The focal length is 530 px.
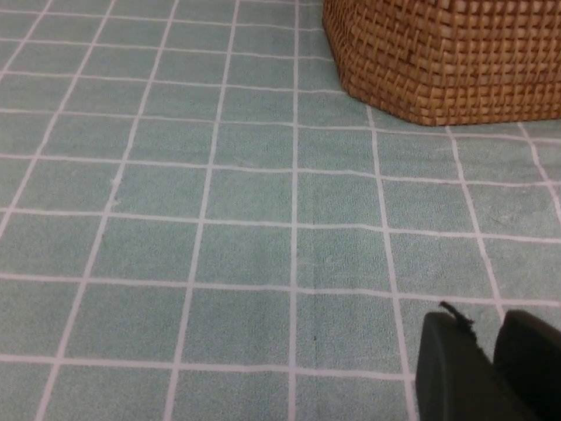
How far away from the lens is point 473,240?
0.273 m

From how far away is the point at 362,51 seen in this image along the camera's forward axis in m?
0.331

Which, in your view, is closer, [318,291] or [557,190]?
[318,291]

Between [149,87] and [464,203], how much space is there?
213mm

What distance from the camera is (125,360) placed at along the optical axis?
0.220m

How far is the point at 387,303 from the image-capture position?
245 mm

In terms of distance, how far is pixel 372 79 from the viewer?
1.096ft

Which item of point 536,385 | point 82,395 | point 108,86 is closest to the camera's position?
point 536,385

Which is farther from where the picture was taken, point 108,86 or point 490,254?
point 108,86

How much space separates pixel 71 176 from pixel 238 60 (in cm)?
15.1

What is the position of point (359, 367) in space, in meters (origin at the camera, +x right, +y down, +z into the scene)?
(0.033, 0.066, 0.222)

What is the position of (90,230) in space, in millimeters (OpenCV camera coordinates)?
(-97, 10, 268)

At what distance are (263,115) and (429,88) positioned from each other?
0.102 metres

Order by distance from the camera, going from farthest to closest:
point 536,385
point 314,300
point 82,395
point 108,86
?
point 108,86 > point 314,300 > point 82,395 > point 536,385

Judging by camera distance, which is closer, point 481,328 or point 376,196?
point 481,328

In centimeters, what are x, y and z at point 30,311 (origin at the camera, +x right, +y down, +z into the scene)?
(-11.1, 4.5, 23.4)

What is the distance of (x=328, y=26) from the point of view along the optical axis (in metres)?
0.395

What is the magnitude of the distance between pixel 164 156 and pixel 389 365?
0.562 feet

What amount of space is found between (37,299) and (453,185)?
0.733 feet

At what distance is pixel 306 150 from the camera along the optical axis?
0.316 m

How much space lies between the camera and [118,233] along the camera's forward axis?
0.876ft

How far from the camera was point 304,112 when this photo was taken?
0.342 meters

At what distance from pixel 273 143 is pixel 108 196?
10.1 cm
